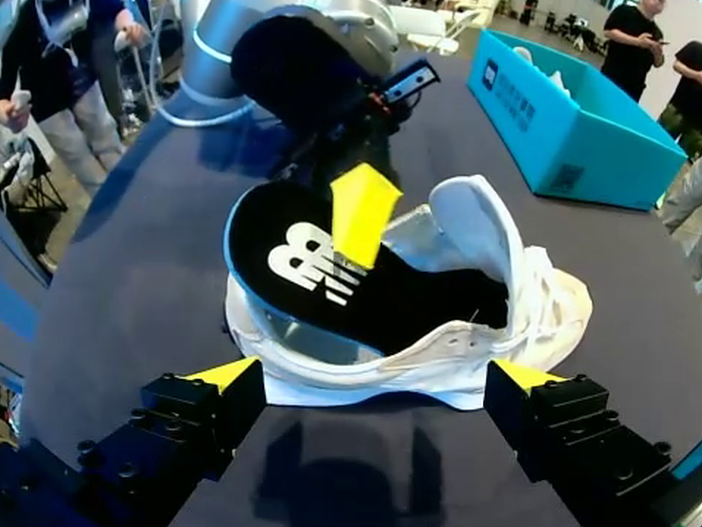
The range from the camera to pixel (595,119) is 0.246 metres.
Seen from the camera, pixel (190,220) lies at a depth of 0.318 metres.
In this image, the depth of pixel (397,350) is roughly 0.153 metres.
